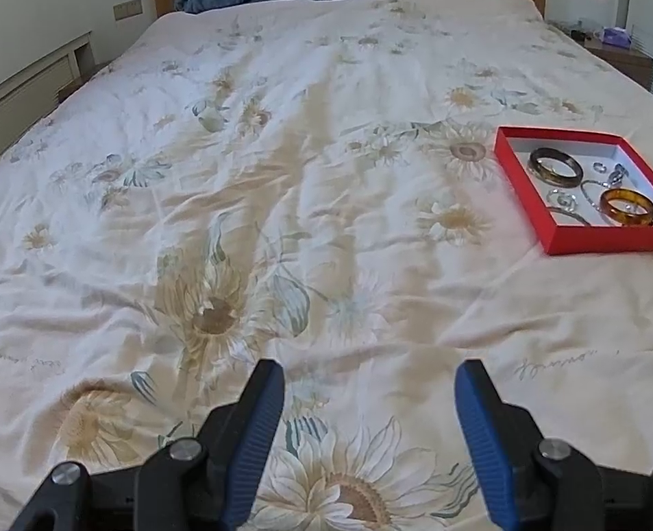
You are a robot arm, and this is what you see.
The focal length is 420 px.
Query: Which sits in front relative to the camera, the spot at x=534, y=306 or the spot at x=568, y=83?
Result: The spot at x=534, y=306
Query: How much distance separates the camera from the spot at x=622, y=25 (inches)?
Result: About 60 inches
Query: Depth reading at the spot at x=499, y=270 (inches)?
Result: About 15 inches
